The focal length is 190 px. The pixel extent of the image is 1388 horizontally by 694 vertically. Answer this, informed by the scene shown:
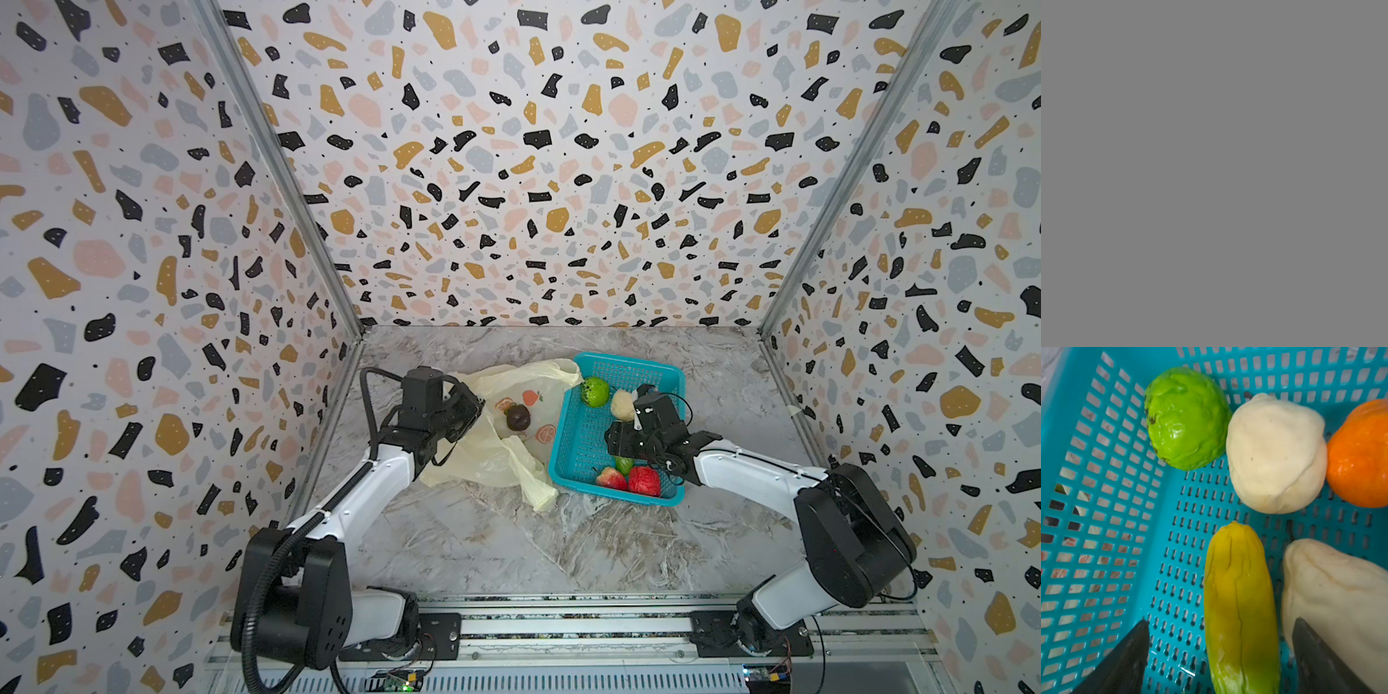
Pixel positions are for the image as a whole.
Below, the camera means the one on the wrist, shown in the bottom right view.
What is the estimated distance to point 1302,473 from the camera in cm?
10.8

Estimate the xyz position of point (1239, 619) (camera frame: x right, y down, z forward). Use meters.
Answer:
(0.014, 0.051, 0.107)

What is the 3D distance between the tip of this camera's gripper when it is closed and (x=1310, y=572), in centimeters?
5.4

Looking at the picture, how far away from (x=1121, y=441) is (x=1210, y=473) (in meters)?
0.08

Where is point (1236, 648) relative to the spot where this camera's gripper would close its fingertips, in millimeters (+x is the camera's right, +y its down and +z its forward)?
(10, 15, 9)

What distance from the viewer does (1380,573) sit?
3.59 inches

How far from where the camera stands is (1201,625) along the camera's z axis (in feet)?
0.56

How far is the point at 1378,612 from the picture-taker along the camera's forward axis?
0.08 metres

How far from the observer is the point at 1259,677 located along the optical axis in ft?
0.33

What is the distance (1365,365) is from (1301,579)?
0.14m

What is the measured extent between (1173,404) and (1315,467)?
10.4 centimetres

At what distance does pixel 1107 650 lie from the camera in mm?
178

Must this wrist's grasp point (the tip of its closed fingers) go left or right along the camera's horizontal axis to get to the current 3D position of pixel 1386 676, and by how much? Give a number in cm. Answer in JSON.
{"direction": "right", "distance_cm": 6.4}

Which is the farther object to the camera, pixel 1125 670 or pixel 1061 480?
pixel 1061 480

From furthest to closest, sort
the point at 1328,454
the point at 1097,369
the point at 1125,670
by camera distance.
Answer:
the point at 1097,369 > the point at 1328,454 > the point at 1125,670

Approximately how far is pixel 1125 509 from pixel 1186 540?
0.06m

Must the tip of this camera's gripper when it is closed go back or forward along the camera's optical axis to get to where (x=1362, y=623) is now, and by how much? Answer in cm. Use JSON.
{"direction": "back", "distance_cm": 1.8}

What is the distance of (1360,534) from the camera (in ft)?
0.45

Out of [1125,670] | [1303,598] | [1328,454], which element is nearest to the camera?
[1125,670]

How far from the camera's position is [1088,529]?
0.15m

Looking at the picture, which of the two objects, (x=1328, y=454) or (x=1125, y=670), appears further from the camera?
(x=1328, y=454)

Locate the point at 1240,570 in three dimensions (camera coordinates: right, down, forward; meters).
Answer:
(0.015, 0.027, 0.114)

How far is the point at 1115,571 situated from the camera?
176 millimetres

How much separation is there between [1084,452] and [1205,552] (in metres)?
0.12

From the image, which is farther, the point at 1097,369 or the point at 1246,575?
the point at 1097,369

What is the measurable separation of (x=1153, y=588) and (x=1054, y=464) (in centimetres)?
12.2

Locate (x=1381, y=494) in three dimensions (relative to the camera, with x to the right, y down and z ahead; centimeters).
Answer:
(9.5, -1.4, 10.6)
